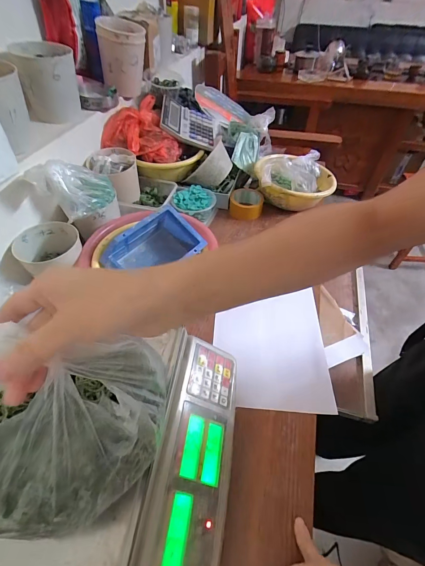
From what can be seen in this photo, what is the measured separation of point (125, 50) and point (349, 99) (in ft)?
5.117

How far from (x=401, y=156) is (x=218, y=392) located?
254.3 cm

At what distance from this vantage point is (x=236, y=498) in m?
0.383

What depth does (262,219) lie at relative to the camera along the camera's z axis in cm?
79.1

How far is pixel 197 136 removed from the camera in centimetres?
77.5

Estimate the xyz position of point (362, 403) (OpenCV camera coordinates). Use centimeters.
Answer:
(31.5, 25.2, 58.5)

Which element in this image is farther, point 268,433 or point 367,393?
point 367,393

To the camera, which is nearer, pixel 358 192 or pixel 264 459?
pixel 264 459

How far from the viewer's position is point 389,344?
4.666ft

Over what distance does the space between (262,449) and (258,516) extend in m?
0.078

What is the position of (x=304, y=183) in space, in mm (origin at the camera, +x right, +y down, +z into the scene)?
(243, -262, 736)

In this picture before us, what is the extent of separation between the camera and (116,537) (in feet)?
0.853

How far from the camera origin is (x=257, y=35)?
5.769 feet

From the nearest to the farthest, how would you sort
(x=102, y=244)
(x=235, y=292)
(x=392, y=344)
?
1. (x=235, y=292)
2. (x=102, y=244)
3. (x=392, y=344)

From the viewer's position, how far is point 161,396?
303 millimetres

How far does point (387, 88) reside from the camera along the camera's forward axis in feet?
5.683

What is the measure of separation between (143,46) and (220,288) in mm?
773

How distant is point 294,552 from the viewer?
34.7 cm

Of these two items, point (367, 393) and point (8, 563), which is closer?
point (8, 563)

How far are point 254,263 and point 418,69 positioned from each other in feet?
8.142

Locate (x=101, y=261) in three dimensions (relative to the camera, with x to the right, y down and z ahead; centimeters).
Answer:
(-21.7, -4.1, 54.3)

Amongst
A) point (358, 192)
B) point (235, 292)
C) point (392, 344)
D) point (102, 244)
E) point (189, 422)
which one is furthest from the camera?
point (358, 192)

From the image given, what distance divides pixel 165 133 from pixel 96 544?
794 mm
